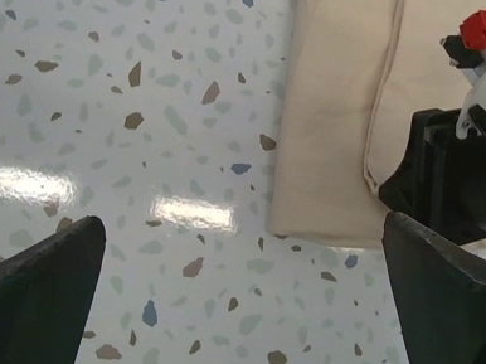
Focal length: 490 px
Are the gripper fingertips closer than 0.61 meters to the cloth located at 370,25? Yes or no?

Yes

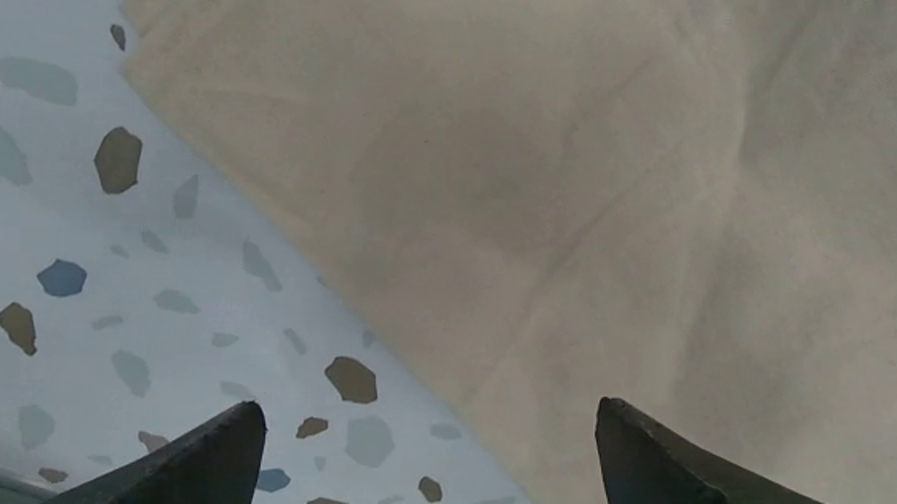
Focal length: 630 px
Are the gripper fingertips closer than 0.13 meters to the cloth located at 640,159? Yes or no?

Yes

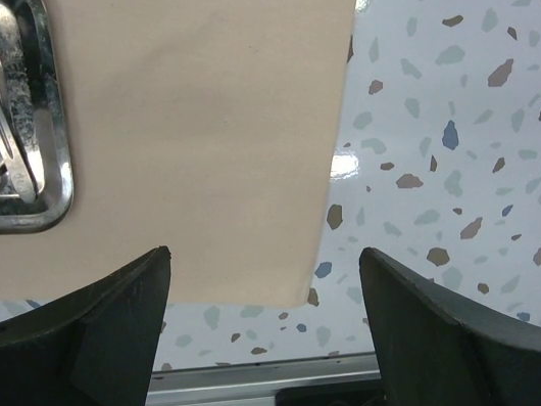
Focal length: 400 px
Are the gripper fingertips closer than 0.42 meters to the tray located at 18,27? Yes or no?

Yes

